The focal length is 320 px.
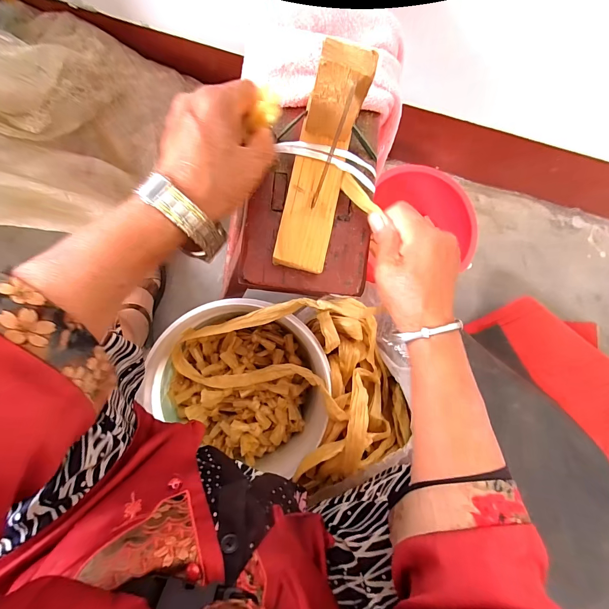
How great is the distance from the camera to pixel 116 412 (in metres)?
0.313

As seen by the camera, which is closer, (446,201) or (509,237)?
(446,201)

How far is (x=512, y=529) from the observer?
0.722 ft

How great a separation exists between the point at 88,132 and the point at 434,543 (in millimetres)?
745

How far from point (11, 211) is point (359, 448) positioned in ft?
1.894

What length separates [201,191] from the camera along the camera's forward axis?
0.207 meters

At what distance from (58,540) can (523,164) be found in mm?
1310

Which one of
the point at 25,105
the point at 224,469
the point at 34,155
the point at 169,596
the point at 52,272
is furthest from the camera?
the point at 34,155

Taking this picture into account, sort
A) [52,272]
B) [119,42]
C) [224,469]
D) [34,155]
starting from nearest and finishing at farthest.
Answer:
[52,272] < [224,469] < [34,155] < [119,42]

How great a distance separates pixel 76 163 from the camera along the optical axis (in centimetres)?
53.0

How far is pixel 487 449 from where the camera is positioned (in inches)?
9.65

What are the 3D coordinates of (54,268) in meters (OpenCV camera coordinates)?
(-0.144, -0.021, 0.184)

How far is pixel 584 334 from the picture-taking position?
80.1cm

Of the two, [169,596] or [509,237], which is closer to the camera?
[169,596]

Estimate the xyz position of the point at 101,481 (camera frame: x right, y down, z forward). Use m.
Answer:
(-0.186, 0.162, 0.293)

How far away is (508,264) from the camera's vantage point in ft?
2.647

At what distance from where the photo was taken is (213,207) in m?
0.214

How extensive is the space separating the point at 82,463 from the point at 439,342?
1.013 feet

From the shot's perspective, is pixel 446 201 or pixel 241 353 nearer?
pixel 241 353

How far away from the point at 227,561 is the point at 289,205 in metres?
0.290

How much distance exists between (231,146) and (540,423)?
0.639 metres

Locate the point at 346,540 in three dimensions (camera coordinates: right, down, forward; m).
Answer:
(0.043, 0.241, 0.327)

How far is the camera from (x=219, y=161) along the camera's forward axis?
21.3 cm
